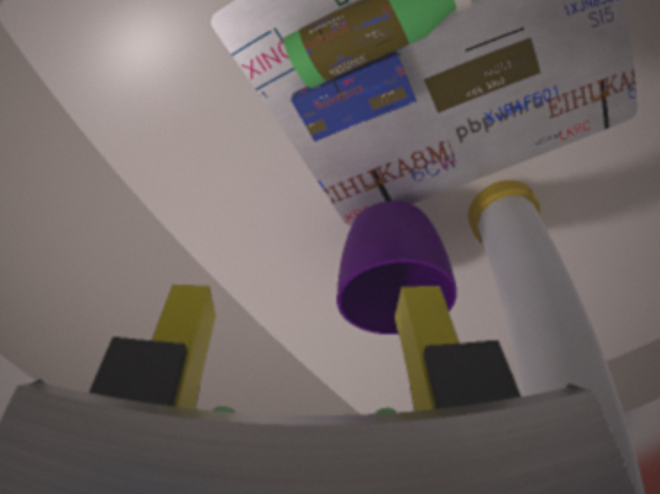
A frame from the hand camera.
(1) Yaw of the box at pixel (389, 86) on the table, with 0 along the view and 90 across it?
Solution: 62 degrees
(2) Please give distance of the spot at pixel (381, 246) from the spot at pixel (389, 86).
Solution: 15 cm
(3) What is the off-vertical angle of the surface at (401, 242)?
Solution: 2 degrees
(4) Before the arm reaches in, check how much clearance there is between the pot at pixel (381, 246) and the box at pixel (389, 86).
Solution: 10 cm
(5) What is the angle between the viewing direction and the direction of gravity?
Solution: 44 degrees
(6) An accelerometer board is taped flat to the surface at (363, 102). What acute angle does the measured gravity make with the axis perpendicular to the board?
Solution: 0 degrees
